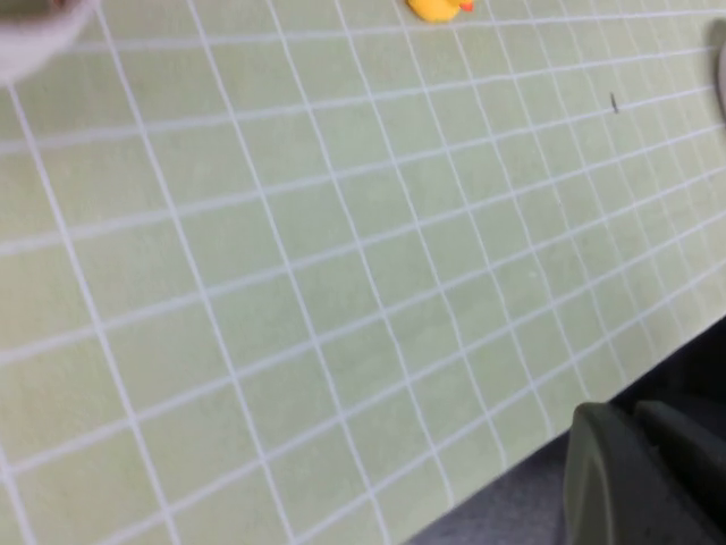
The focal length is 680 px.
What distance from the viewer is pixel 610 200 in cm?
53.9

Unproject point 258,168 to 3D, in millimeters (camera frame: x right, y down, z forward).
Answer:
(-51, -57, 346)

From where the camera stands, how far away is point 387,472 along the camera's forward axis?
348 mm

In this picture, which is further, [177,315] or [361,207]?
[361,207]

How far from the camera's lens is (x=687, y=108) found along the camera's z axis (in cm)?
66.2

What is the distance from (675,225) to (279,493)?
44.1cm

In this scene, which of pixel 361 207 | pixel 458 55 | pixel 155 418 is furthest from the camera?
pixel 458 55

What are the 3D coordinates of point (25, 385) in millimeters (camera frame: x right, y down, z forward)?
(-125, 39, 259)

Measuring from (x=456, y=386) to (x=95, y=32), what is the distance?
258 millimetres

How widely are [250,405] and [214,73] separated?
0.166 m

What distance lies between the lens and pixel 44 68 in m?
0.294

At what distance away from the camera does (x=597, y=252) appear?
0.510 m

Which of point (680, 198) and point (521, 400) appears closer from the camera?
point (521, 400)

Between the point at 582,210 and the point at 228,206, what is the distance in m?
0.293

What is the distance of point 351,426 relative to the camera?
1.119ft

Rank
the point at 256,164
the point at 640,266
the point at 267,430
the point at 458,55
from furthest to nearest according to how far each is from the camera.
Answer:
the point at 640,266 > the point at 458,55 > the point at 256,164 > the point at 267,430

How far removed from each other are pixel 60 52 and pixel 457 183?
0.780 ft

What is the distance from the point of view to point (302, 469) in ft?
1.045

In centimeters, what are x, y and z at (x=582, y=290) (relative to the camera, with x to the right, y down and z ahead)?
(15.9, 0.6, 48.8)

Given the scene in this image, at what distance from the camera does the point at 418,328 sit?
384mm

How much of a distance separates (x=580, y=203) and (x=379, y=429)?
0.260 meters

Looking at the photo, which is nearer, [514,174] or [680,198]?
[514,174]

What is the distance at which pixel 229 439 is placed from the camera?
301 mm
